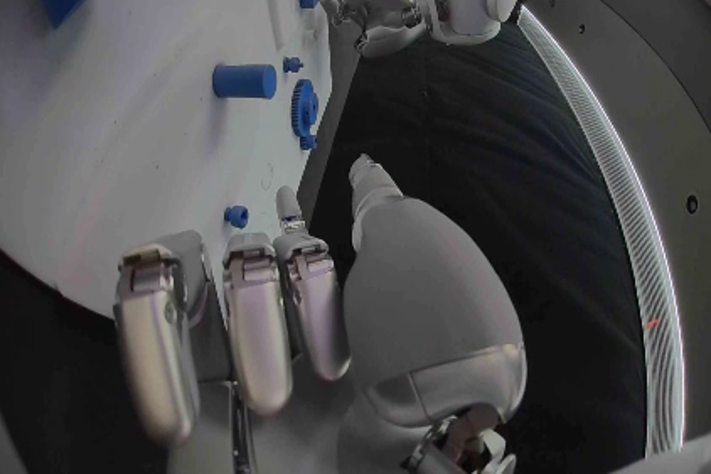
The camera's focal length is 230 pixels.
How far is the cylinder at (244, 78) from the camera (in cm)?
10.8
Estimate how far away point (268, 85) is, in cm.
11.5
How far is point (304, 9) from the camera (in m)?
0.221
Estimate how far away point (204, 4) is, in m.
0.091
